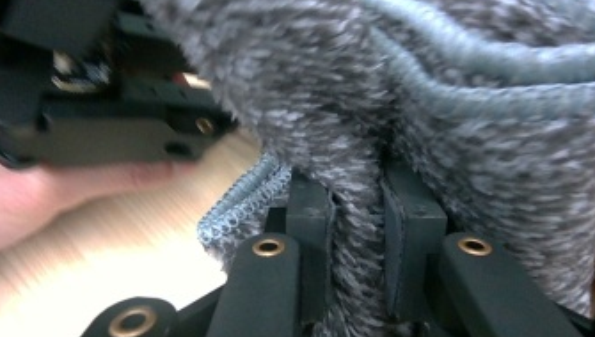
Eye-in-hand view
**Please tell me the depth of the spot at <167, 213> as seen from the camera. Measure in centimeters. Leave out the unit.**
19.8

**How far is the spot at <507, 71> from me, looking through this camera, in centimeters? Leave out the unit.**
7.0

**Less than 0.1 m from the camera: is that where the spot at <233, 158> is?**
No

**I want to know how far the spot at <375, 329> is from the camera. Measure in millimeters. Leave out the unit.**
88

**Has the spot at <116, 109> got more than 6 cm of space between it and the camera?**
Yes

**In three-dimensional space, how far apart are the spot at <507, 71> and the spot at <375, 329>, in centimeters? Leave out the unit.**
6.2

